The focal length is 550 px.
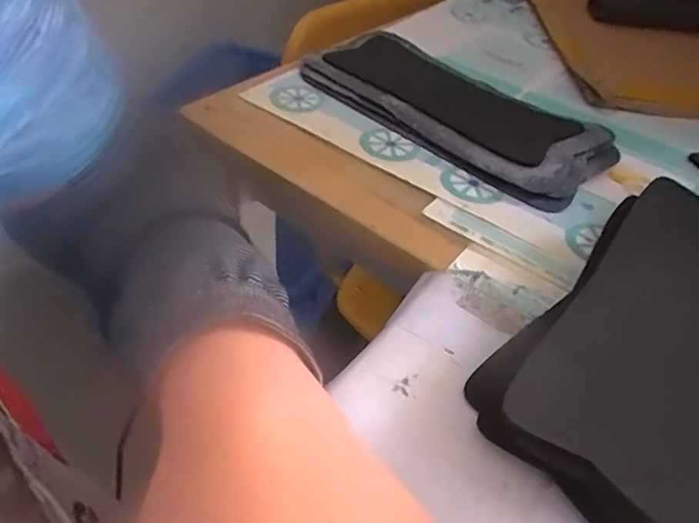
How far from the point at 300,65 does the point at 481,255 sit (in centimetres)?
24.5

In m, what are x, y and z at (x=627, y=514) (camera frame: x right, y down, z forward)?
(0.092, 0.084, 0.181)

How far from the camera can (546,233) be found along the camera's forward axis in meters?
0.316

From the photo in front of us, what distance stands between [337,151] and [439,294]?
0.137m

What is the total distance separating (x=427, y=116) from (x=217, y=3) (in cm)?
98.2

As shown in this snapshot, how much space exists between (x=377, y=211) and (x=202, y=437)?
7.37 inches

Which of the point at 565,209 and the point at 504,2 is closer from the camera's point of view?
the point at 565,209

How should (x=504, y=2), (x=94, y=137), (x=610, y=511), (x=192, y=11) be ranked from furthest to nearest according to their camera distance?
(x=192, y=11)
(x=504, y=2)
(x=94, y=137)
(x=610, y=511)

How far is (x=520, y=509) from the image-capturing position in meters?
0.202

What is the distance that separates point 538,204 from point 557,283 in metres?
0.065

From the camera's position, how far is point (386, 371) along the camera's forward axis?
23.8cm

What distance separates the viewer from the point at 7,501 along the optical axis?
32.0 cm

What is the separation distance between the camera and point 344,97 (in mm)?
413

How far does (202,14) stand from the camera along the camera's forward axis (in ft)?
4.049

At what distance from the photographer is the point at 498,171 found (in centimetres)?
34.5

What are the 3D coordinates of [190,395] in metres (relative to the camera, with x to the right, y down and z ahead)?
(-0.049, 0.042, 0.171)

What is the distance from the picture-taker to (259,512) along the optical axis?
0.474 ft

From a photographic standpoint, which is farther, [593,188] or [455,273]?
[593,188]

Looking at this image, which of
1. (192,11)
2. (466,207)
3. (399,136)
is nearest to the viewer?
(466,207)

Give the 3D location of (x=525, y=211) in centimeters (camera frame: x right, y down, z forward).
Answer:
(10.5, -3.0, 32.9)

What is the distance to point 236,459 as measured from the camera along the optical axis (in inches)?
6.06

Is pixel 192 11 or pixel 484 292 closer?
pixel 484 292

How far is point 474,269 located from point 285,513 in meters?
0.177
